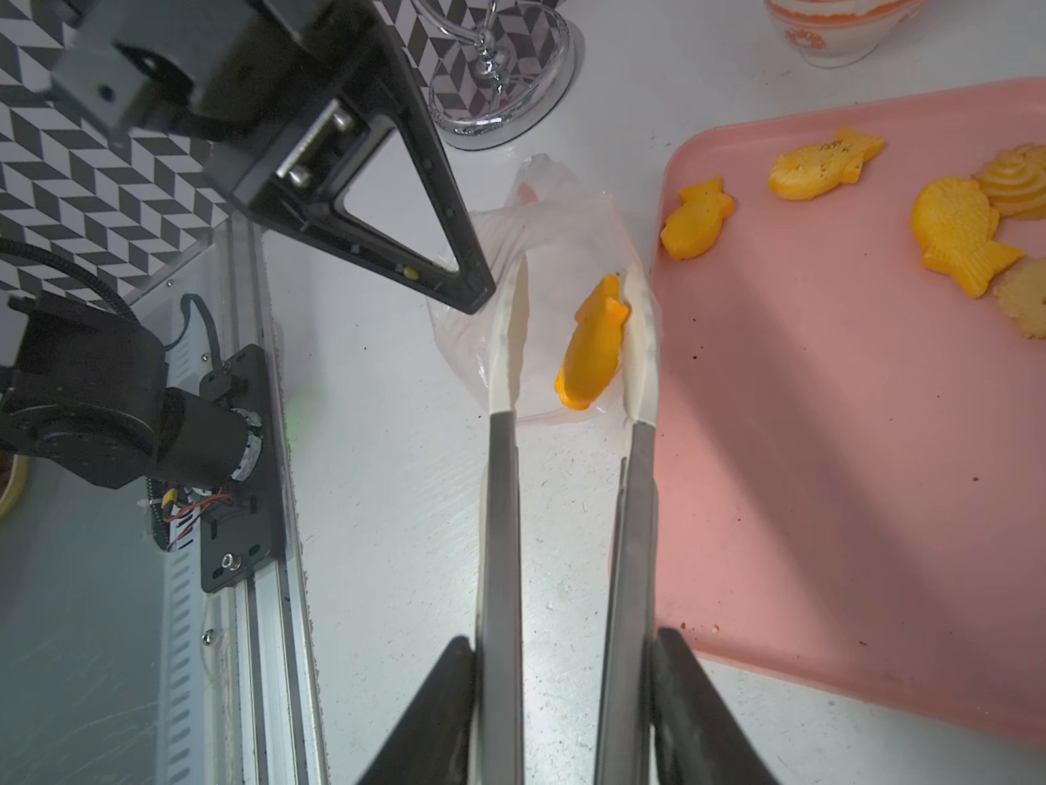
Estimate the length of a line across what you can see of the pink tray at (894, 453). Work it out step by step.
Actual span ~ 31.0 cm
Edges: (892, 101), (892, 704)
Span in pixels = 704 - 101 = 603 px
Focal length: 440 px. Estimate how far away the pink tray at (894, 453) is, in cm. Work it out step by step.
Distance from the camera = focal length * actual span / span in pixels = 440 * 31.0 / 603 = 22.6 cm
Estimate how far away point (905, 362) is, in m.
0.22
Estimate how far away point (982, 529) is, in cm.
18.7
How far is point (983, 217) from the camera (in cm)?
22.2
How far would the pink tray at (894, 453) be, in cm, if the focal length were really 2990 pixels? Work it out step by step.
Distance from the camera = focal length * actual span / span in pixels = 2990 * 31.0 / 603 = 153.7 cm
